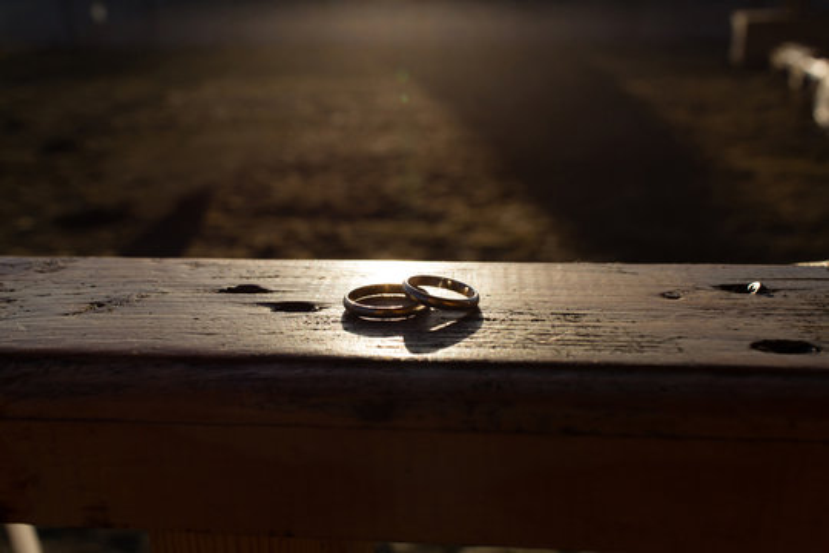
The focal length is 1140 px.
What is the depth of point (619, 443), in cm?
25.1
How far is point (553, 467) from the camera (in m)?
0.254
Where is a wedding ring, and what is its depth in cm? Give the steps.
Location: (381, 301)
Edge pixels: (343, 298), (426, 307)
Span in pixels = √((426 − 343)² + (307 − 298)²) = 83 px
True span ≈ 2.2 cm
Distance = focal length × true span / span in pixels = 1140 × 2.2 / 83 = 30.2 cm
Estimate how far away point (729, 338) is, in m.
0.273
